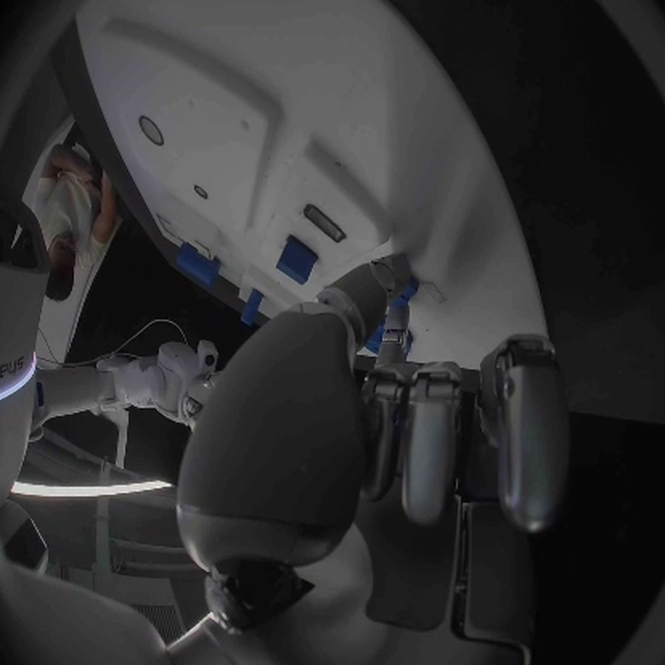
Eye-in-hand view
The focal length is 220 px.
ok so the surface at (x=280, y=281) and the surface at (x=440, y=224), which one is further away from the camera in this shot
the surface at (x=280, y=281)
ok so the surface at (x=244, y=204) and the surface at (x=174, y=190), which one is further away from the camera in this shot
the surface at (x=174, y=190)
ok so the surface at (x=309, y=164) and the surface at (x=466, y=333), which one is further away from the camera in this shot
the surface at (x=466, y=333)
